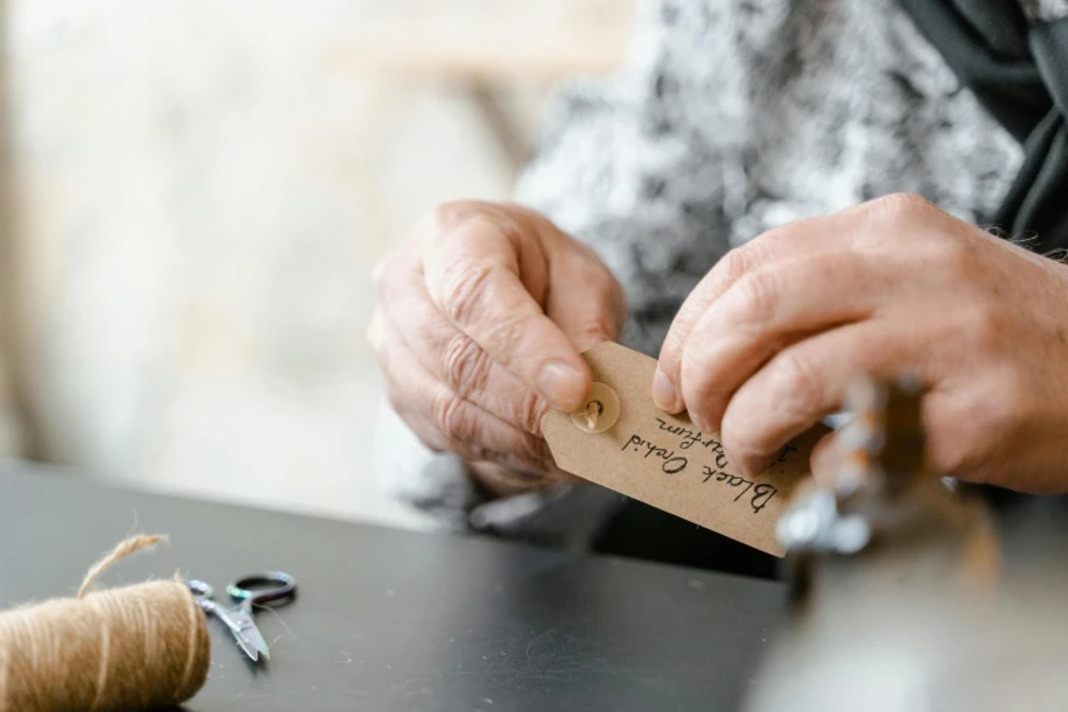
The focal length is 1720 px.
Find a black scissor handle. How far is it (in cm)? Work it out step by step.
Location: (262, 588)
Edge pixels: (227, 591), (295, 584)
Size in the image = sqrt((295 - 227)**2 + (591 - 584)**2) = 68 px
True size ~ 2.9 cm
Depth = focal length * true size / size in the image = 1720 * 2.9 / 68 = 73.4 cm
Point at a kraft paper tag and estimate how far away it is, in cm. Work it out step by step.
Location: (671, 454)
Edge pixels: (551, 413), (780, 512)
Size in the image = sqrt((780 - 551)**2 + (512 - 413)**2) = 249 px
True size ~ 9.7 cm
Depth = focal length * true size / size in the image = 1720 * 9.7 / 249 = 67.0 cm
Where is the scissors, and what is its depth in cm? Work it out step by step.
Location: (246, 606)
Edge pixels: (206, 613), (295, 594)
Size in the image = sqrt((295 - 206)**2 + (613 - 594)**2) = 91 px
True size ~ 3.7 cm
Depth = focal length * true size / size in the image = 1720 * 3.7 / 91 = 69.9 cm
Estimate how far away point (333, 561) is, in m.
0.761
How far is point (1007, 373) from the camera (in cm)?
60.2
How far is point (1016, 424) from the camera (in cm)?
60.4
